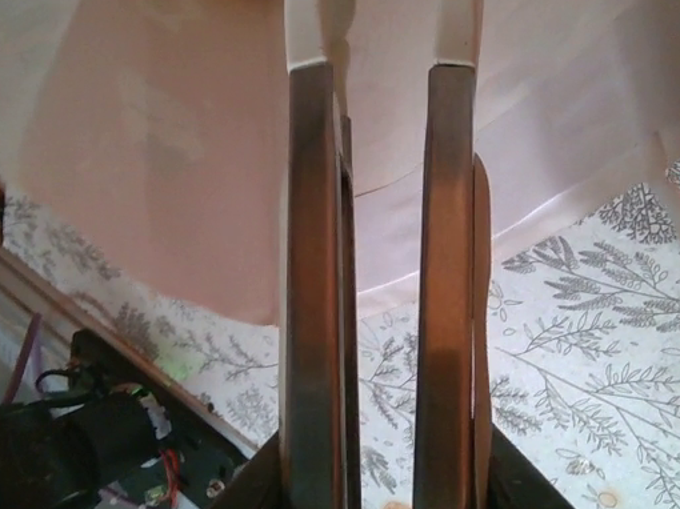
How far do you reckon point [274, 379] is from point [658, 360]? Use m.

0.238 m

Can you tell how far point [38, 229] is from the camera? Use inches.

19.4 in

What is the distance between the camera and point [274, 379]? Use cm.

36.2 cm

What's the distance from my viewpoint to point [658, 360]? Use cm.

22.7 cm

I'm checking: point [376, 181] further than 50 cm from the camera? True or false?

false

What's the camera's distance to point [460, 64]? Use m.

0.084 m

